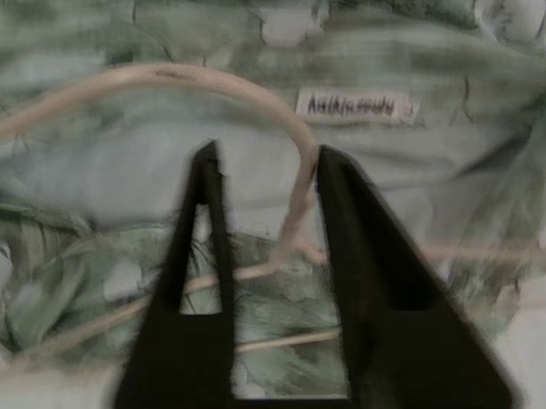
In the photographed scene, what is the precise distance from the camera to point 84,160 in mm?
247

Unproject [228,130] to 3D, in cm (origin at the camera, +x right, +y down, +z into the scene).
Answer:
(-2.3, -3.7, 24.9)

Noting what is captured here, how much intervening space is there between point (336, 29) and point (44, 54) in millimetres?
139

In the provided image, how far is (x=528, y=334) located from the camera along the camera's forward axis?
1.017 feet

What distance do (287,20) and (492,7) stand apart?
9.7 centimetres

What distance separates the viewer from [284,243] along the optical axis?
25.6cm

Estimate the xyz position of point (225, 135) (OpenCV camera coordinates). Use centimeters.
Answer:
(-2.5, -3.5, 25.0)

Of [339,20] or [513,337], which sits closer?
[339,20]

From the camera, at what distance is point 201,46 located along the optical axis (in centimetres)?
23.0

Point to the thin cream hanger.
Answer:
(139,80)

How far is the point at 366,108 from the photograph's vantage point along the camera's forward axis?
0.249 meters

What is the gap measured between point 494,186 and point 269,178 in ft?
0.387

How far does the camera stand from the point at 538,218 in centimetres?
28.0

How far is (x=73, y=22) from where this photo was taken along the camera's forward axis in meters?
0.227

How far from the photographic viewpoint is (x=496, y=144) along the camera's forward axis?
0.262 metres

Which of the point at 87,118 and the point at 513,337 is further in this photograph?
the point at 513,337

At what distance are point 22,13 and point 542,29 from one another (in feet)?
0.825
